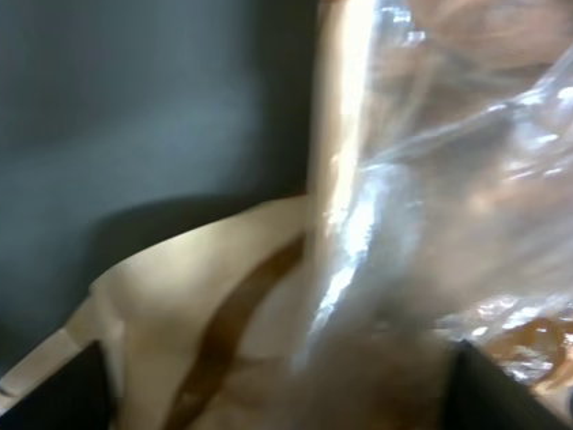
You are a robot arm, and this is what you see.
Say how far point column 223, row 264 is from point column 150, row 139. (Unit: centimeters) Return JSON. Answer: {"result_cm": 2.9}
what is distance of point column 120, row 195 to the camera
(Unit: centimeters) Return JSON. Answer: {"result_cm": 8.7}
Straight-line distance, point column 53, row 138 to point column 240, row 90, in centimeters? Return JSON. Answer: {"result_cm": 3.7}
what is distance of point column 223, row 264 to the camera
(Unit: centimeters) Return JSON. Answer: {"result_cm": 8.8}
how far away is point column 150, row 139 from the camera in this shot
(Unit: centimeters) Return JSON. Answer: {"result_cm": 8.5}
